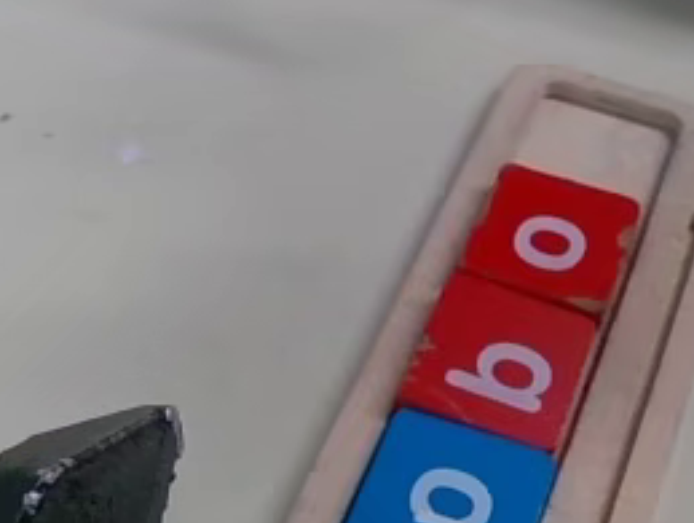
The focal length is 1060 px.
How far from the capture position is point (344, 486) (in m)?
0.187

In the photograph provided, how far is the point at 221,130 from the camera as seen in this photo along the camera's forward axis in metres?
0.244

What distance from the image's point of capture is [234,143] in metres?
0.241

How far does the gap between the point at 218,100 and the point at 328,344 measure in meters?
0.070

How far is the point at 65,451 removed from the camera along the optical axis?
84mm

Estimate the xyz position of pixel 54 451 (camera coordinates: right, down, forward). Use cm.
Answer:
(-2.3, 1.5, 8.4)

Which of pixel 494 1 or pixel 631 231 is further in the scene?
pixel 494 1

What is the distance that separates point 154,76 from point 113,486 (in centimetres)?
17.7

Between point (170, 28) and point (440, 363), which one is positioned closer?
point (440, 363)

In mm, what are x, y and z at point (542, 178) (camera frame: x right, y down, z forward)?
(42, -17, 225)

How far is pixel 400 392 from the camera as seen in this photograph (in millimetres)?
195

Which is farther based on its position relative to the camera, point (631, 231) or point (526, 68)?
point (526, 68)

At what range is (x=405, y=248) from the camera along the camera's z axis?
0.734 feet

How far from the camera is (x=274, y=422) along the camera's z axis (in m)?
0.200

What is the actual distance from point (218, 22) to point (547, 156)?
0.280 ft

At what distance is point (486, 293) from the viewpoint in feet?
0.682

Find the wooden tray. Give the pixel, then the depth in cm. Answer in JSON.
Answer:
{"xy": [671, 352], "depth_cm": 20.4}

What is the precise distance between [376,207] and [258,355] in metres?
0.044
